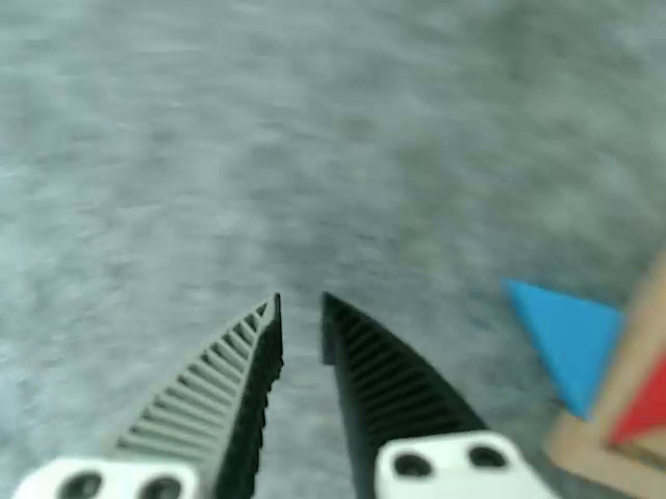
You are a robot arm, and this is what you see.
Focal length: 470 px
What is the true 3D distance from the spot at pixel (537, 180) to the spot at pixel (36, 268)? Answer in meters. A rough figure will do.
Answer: I'd say 0.14 m.
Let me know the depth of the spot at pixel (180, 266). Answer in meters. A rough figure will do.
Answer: The depth is 0.14 m.
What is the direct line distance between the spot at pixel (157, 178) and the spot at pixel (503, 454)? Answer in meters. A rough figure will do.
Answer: My estimate is 0.11 m.
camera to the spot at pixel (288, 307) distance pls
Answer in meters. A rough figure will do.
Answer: Approximately 0.14 m.
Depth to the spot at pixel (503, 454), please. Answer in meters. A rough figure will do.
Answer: It's about 0.07 m away.
